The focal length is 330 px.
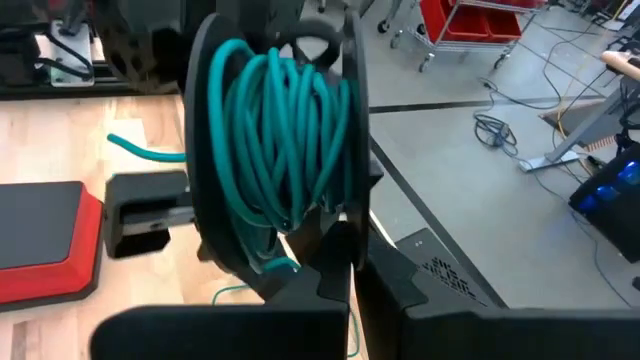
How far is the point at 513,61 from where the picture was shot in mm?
3648

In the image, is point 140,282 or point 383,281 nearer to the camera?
point 383,281

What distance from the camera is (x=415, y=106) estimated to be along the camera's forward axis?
2361 millimetres

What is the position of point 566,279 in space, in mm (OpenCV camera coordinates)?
(1200, 477, 1566)

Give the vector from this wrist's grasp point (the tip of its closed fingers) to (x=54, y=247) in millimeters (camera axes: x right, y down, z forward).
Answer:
(-239, 37, 164)

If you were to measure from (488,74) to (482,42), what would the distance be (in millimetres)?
391

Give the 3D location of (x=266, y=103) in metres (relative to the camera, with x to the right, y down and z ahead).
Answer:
(-0.016, -0.023, 0.093)

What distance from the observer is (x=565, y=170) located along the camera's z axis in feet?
7.545

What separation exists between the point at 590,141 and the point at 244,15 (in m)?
3.054

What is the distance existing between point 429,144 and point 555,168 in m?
1.004

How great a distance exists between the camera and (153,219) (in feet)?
0.524

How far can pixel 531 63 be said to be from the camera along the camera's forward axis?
12.469 feet

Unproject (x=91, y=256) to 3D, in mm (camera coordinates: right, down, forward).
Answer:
(-223, 72, 310)

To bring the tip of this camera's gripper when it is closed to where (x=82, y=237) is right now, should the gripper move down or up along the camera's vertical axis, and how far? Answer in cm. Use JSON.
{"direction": "down", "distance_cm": 3.3}

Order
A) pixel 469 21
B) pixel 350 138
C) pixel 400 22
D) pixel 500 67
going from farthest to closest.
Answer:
pixel 500 67 → pixel 400 22 → pixel 469 21 → pixel 350 138

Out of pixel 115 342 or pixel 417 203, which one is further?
pixel 417 203

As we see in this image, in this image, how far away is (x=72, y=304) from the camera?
29.5 cm

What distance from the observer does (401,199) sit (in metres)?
1.644

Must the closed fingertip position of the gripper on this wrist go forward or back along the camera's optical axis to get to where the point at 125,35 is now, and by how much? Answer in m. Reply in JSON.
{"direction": "forward", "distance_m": 0.111}

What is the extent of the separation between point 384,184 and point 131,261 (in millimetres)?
1452

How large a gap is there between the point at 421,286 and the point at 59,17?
2.383 ft

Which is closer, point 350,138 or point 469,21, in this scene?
point 350,138

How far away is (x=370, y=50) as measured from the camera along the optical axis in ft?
9.313

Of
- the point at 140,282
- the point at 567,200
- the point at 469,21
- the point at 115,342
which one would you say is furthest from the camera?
the point at 469,21

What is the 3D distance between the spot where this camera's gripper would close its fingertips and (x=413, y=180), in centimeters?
174.3

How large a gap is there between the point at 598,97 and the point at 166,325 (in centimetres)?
437.7

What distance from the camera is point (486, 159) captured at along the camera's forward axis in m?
2.124
